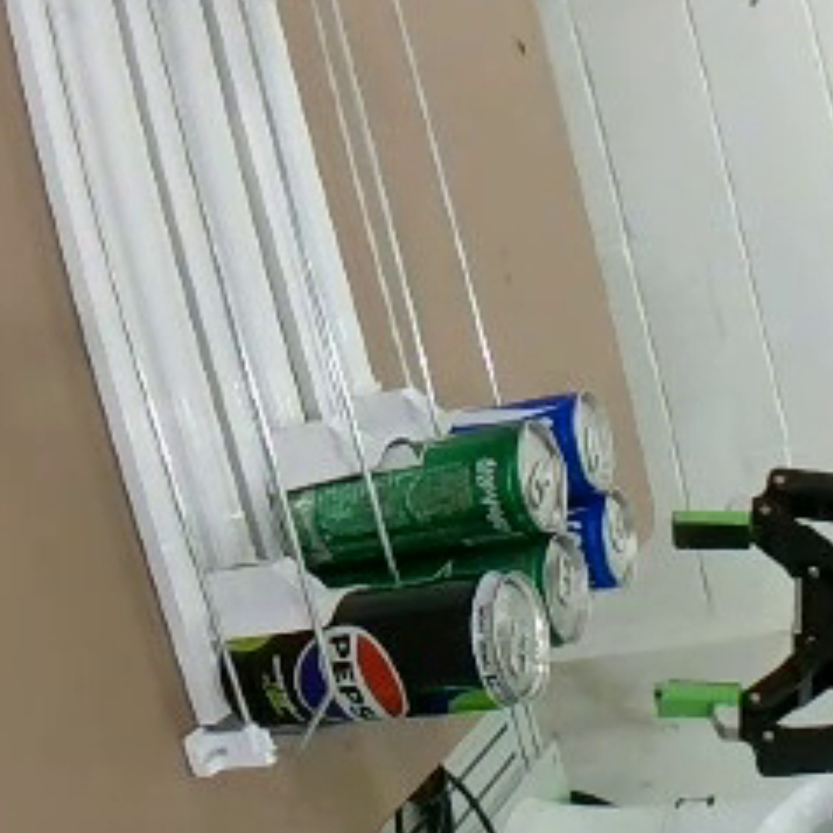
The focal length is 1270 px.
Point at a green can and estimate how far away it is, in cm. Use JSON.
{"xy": [481, 488], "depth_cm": 54.3}
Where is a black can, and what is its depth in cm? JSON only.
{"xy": [456, 645], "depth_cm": 48.5}
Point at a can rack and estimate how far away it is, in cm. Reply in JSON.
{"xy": [176, 138], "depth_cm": 55.5}
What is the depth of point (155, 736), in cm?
50.9
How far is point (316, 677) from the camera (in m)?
0.511
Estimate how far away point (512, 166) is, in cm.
96.2
